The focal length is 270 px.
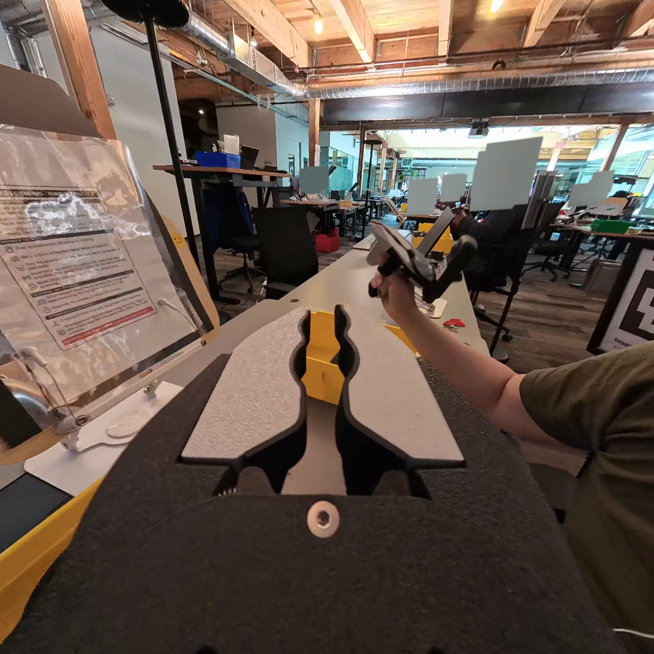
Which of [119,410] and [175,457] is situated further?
[119,410]

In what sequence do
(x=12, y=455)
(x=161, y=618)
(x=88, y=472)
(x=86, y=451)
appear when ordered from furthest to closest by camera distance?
1. (x=86, y=451)
2. (x=88, y=472)
3. (x=12, y=455)
4. (x=161, y=618)

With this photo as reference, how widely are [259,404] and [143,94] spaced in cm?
636.0

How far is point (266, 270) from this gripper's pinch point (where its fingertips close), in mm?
1534

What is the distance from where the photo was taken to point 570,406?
378 millimetres

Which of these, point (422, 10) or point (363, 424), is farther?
point (422, 10)

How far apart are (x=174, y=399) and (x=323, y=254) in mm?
4980

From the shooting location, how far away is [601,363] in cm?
35.9

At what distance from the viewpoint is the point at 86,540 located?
0.049 meters

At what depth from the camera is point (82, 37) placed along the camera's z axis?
2.049 m

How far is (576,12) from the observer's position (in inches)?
154.18

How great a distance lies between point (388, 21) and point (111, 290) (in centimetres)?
638.0

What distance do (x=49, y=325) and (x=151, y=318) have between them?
114 mm

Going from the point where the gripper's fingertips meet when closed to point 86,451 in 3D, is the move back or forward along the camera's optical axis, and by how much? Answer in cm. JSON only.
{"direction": "forward", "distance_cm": 28.1}

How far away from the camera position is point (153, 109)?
4530 millimetres

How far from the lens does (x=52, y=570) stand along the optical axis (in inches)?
8.62

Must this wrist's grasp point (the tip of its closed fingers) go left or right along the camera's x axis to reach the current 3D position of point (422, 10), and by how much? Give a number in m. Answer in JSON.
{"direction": "right", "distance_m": 1.431}

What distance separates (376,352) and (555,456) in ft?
5.603

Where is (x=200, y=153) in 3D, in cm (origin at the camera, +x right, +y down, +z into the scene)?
(-102.2, -140.8, 222.2)

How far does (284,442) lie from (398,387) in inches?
1.43

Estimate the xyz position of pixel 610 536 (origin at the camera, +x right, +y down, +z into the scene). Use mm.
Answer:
(311, 229, 301)

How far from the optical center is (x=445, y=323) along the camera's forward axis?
0.972 meters

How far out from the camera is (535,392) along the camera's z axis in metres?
0.436

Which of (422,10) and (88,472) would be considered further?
(422,10)

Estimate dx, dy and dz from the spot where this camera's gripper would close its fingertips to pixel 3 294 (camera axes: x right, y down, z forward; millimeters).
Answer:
(-327, -24, 134)

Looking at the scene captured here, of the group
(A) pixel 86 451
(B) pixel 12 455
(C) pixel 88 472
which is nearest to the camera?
(B) pixel 12 455

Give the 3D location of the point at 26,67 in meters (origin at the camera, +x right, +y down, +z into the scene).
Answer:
(-3.335, -2.877, 3.048)
